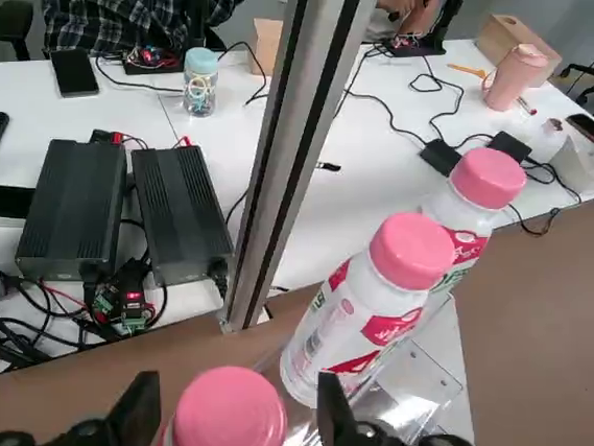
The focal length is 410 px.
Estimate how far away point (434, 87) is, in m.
1.120
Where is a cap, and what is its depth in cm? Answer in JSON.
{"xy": [231, 418], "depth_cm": 13.8}
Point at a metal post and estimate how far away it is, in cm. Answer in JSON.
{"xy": [324, 30], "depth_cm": 24.6}
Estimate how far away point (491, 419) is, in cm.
56.6
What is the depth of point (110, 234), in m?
0.586
